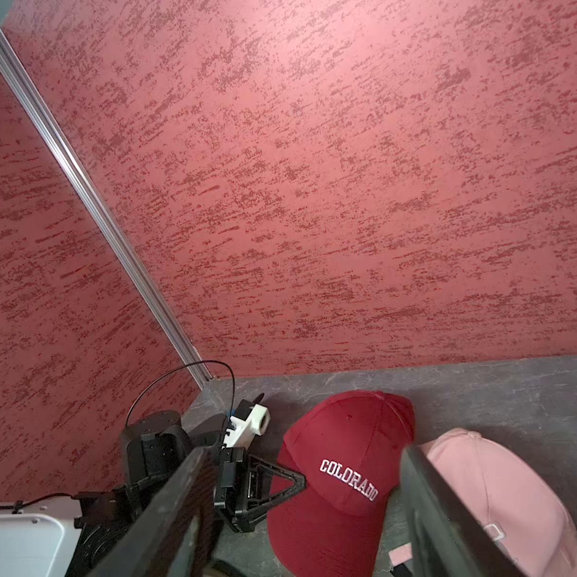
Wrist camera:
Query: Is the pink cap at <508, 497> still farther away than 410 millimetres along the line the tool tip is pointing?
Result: no
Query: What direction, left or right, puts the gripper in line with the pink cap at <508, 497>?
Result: right
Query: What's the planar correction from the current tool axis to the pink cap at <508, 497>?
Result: right 227 millimetres, then down 278 millimetres
